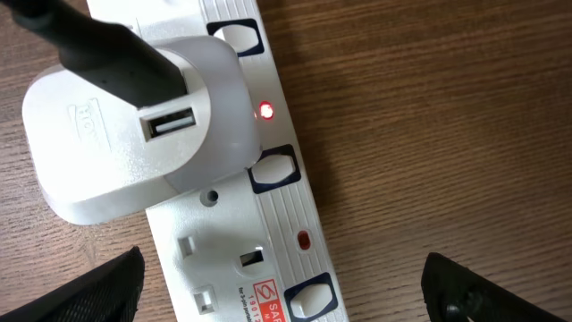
Operator: How far back from the lens is the spot at (541, 46)?
Robot: About 0.138 metres
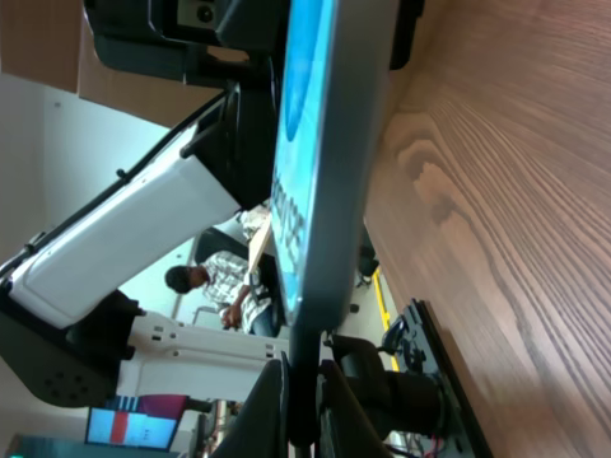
Operator: How far back from the lens is the spot at (158, 409)?
Robot: About 1.630 metres
